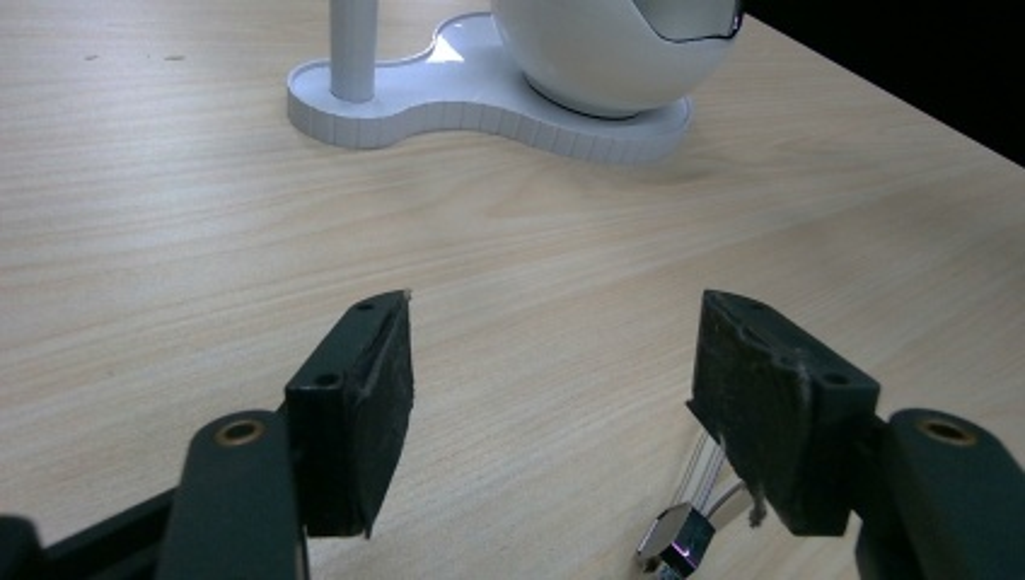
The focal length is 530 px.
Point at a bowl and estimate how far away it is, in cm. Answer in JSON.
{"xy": [612, 56], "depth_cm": 24.3}
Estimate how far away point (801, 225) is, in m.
0.292
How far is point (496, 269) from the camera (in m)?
0.205
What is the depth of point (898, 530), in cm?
6.0
